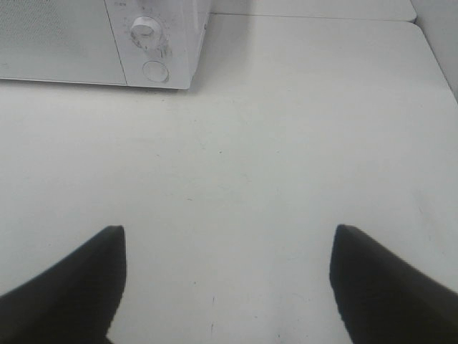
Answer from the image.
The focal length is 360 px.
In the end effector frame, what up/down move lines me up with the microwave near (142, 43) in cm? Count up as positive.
4.6
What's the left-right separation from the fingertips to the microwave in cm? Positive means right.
-10.0
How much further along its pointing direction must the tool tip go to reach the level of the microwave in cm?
36.9
